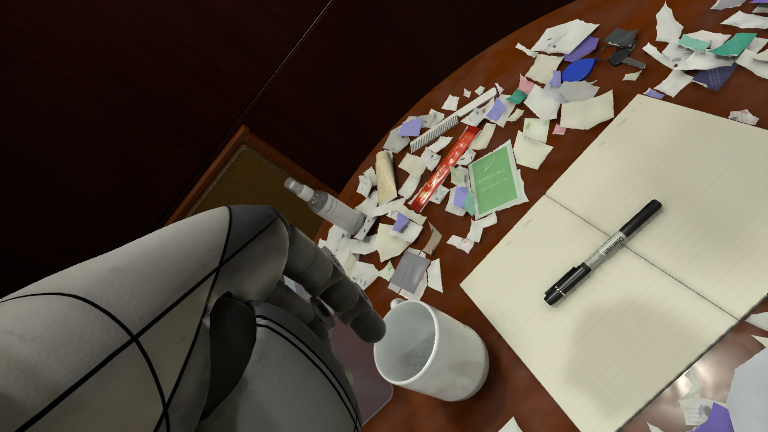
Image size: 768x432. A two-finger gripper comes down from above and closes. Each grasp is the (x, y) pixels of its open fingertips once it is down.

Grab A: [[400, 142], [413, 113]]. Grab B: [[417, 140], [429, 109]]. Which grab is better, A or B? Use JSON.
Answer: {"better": "A", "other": "slips"}

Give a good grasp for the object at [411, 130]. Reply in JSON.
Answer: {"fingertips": [[397, 138], [427, 118]]}

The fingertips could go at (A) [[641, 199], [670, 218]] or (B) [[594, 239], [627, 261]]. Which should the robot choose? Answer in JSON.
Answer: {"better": "B", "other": "off_balance"}

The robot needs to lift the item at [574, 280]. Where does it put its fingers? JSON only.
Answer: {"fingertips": [[590, 246], [615, 266]]}

